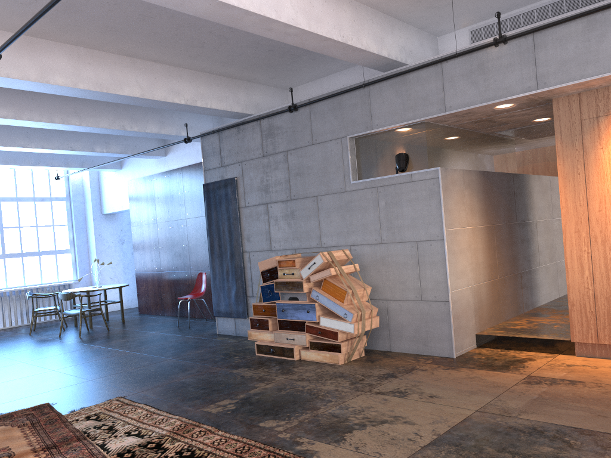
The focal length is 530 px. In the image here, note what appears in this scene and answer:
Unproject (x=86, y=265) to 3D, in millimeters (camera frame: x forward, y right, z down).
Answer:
(13514, -6183, 628)

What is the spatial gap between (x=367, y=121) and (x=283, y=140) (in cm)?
148

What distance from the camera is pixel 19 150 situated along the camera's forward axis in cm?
948

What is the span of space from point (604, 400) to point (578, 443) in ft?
3.06

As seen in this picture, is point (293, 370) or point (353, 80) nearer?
point (293, 370)

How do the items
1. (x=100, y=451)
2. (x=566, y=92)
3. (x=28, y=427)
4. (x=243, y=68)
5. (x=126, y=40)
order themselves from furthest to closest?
(x=243, y=68), (x=126, y=40), (x=566, y=92), (x=28, y=427), (x=100, y=451)

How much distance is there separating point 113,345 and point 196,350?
1.85m

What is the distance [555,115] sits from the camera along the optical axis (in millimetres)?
5509

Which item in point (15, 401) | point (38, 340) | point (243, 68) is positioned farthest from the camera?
point (38, 340)

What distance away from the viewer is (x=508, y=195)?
7272mm

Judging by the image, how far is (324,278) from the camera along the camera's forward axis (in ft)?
20.3

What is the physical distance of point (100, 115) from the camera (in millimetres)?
8294

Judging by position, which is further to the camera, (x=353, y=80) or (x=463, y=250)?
(x=353, y=80)

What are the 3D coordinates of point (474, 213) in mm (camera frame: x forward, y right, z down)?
(6485, 1800, -336)

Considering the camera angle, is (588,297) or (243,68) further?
(243,68)

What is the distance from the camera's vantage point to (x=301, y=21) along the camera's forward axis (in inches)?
197

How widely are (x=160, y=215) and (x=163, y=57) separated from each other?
17.5 ft

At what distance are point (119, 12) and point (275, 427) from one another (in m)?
4.41

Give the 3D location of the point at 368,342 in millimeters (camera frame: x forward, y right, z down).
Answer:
(6715, 515, 1298)

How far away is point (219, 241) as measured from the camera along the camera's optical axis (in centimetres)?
856

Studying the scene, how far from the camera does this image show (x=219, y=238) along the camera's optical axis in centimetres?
856

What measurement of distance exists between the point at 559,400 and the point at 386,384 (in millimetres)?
1563

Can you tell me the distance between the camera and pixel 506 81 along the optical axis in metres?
5.33
